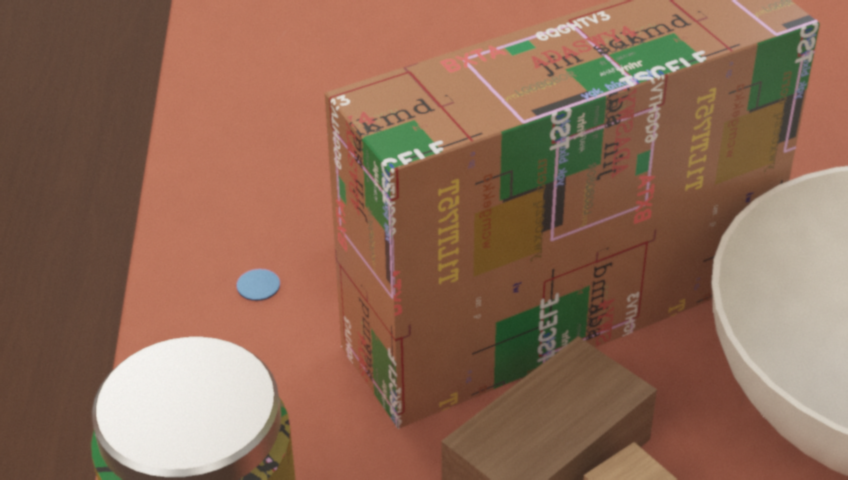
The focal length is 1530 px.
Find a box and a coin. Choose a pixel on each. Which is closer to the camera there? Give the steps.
Box: pixel (552, 186), depth: about 67.9 cm
Coin: pixel (258, 285), depth: about 80.3 cm
Compare the depths: 67.9 < 80.3
Closer: box
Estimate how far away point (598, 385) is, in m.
0.70
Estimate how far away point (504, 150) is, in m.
0.65
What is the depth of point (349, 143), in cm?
65.7
